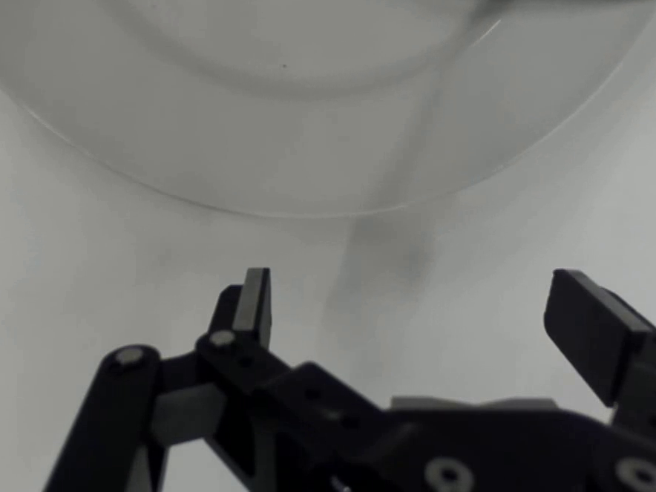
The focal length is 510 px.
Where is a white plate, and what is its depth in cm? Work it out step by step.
Position in the image: (289, 86)
Endpoints: (3, 86), (598, 86)
Size in the image = 598 - 3 = 595 px
True size ≈ 19.7 cm
Depth = focal length · true size / size in the image = 510 · 19.7 / 595 = 16.9 cm
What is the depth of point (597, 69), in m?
0.176
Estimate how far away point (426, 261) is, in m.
0.192
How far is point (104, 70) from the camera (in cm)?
17.3
